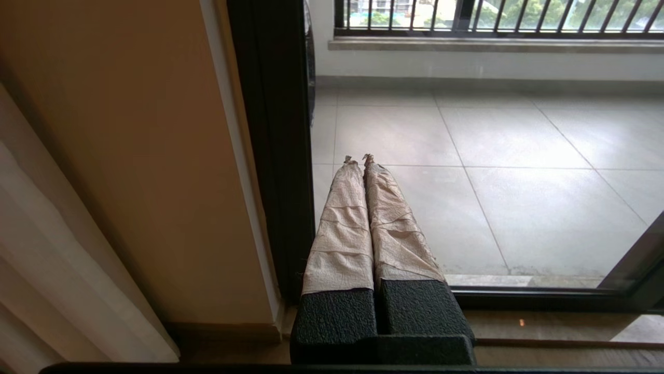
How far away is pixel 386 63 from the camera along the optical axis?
211.1cm

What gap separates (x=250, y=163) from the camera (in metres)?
0.592

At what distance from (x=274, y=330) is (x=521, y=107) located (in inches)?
71.30

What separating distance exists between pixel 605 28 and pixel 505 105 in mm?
929

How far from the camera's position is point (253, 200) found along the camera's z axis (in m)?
0.615

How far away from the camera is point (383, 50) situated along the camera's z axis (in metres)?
2.056

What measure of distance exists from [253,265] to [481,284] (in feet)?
2.459

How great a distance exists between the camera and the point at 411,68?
212.6cm

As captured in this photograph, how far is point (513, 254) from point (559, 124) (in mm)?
999

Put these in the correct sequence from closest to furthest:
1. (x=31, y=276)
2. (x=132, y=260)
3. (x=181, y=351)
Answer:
(x=31, y=276) < (x=132, y=260) < (x=181, y=351)

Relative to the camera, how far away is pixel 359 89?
2.061 meters

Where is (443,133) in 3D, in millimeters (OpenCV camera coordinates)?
(559, -302, 1720)

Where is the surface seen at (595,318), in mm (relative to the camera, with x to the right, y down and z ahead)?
(757, 369, 961)

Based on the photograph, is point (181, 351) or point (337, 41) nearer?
point (181, 351)

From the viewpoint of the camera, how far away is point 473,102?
75.75 inches

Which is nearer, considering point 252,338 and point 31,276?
point 31,276

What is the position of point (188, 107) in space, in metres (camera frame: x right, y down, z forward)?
(-0.190, -0.109, 0.430)

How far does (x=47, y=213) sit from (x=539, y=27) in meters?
2.653

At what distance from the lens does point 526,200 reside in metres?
1.398

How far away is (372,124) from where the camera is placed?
179.0 centimetres

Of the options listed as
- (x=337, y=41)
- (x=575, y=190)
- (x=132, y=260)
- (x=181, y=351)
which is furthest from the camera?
(x=337, y=41)

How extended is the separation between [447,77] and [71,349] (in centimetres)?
222.6

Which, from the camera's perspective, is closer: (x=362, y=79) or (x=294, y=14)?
(x=294, y=14)
